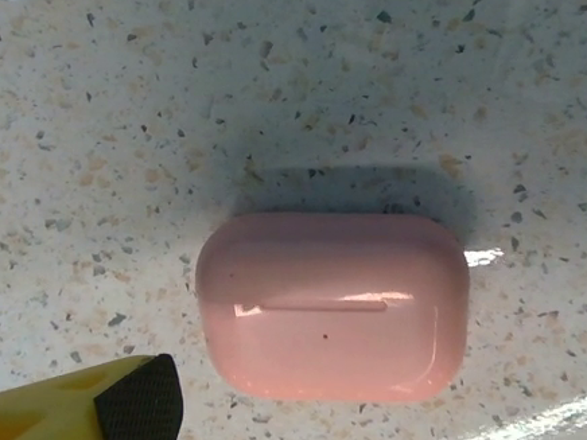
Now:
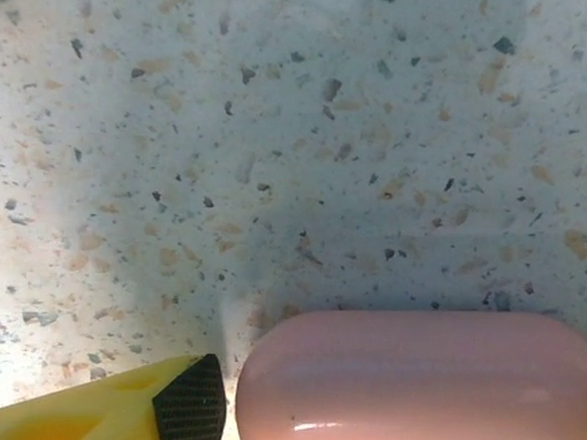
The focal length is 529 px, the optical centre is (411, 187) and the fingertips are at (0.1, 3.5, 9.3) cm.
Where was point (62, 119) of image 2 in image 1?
[78, 70]
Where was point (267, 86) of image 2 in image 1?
[221, 47]
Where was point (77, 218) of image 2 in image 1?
[87, 145]
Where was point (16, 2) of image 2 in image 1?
out of view
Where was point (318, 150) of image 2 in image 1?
[258, 93]
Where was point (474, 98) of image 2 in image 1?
[365, 55]
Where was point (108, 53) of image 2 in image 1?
[111, 23]
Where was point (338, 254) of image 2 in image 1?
[275, 173]
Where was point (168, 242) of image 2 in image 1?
[152, 164]
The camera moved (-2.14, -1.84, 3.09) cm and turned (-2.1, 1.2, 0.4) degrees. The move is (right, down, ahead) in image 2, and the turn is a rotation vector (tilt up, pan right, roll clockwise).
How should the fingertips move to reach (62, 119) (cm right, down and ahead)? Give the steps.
In image 1: (78, 70)
Lens distortion: small
Without the rotation = (78, 70) rotated by (2.1, -1.2, -0.4) degrees = (58, 50)
Parallax in y = 50 - 119 = -69 px
Pixels from centre = 50 - 187 = -137 px
Depth = (focal length * move down - pixels from centre * move ahead) / parallax = (529 * (-1.84) - (-137) * 3.09) / (-69) = (-973.36 - (-423.33)) / (-69) = -550.03 / (-69) = 8.0 cm
Right of the camera = (x - centre x) * depth / focal length = (62 - 411) * 8.0 / 529 = -5.3 cm
Down from the camera = (y - centre y) * depth / focal length = (119 - 187) * 8.0 / 529 = -1.0 cm
From the fingertips = (right, down, depth) - fingertips = (-5.3, -1.0, 8.0) - (0.1, 3.5, 9.3) = (-5.4, -4.5, -1.3) cm
Would closing now pinch that exact spot? no
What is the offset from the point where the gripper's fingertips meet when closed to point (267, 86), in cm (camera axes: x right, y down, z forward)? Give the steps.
In image 1: (221, 47)
Lens distortion: small
Without the rotation = (221, 47) rotated by (2.1, -1.2, -0.4) degrees = (205, 26)
Parallax in x = 205 - 267 = -62 px
Pixels from centre = 205 - 411 = -206 px
Depth = (focal length * move right - pixels from centre * move ahead) / parallax = (529 * (-2.14) - (-206) * 3.09) / (-62) = (-1132.06 - (-636.54)) / (-62) = -495.52 / (-62) = 8.0 cm
Right of the camera = (x - centre x) * depth / focal length = (267 - 411) * 8.0 / 529 = -2.2 cm
Down from the camera = (y - centre y) * depth / focal length = (86 - 187) * 8.0 / 529 = -1.5 cm
From the fingertips = (right, down, depth) - fingertips = (-2.2, -1.5, 8.0) - (0.1, 3.5, 9.3) = (-2.3, -5.0, -1.3) cm
Would closing now pinch that exact spot? no
